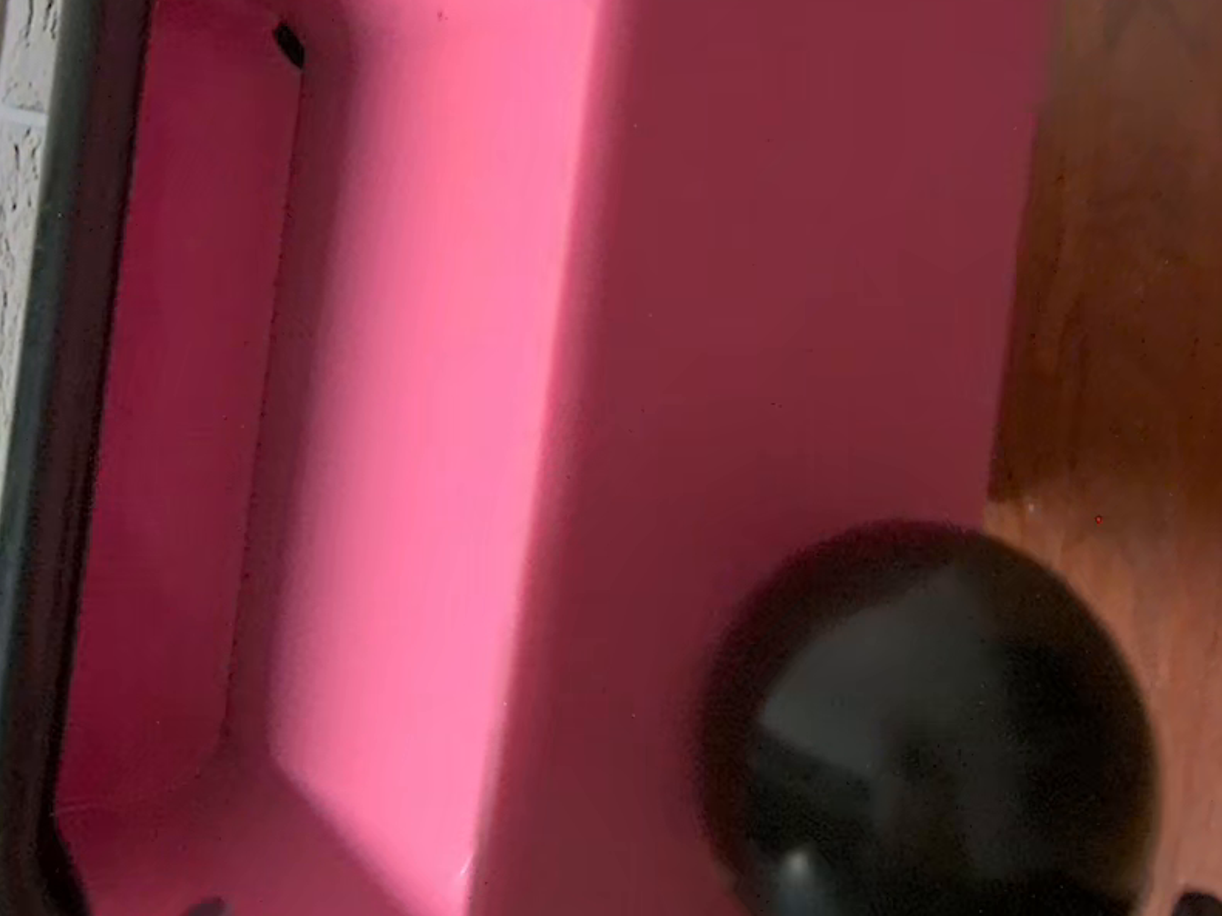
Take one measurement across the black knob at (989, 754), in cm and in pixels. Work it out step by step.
True span ≈ 2.8 cm
Edges: (717, 845), (1140, 704)
Apparent span = √((1140 - 717)² + (845 - 704)²) = 446 px
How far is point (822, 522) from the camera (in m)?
0.075
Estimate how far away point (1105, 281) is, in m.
0.199
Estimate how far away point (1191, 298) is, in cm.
18.1
